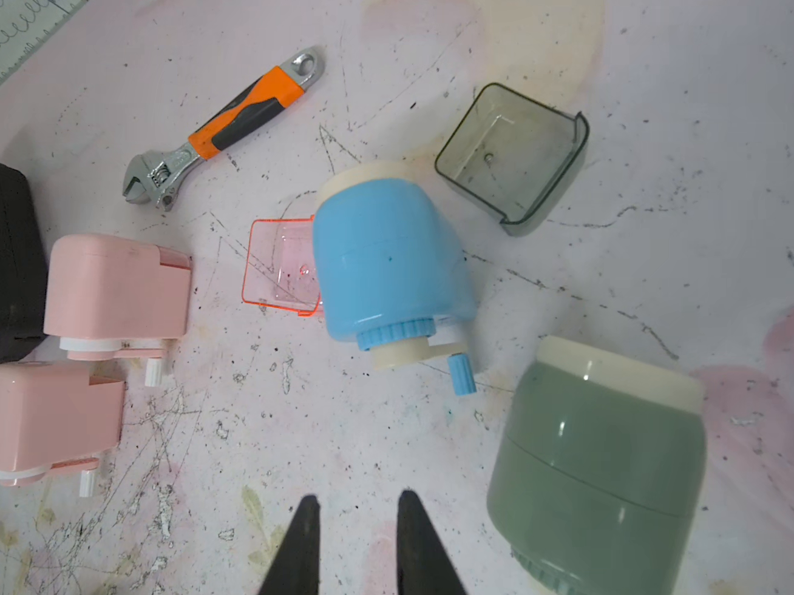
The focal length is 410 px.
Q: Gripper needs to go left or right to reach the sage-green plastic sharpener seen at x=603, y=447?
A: right
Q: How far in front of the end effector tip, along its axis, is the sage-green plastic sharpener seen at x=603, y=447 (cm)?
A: 2.6
